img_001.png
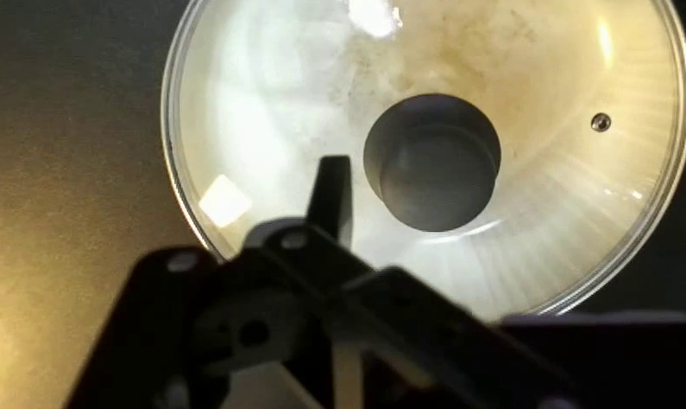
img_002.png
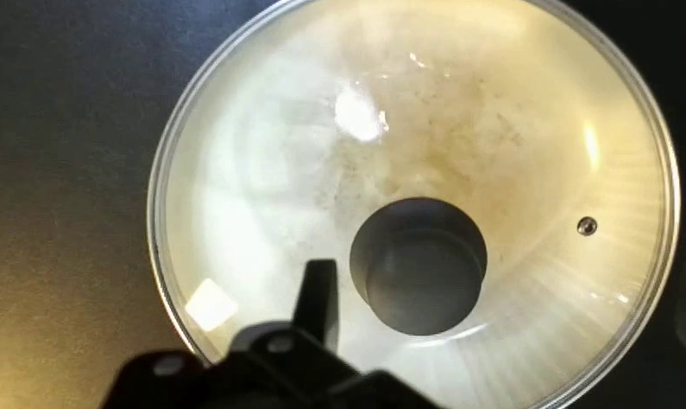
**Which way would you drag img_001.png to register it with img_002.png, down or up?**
down

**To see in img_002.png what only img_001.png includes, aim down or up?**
down

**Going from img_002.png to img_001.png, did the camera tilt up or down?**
down

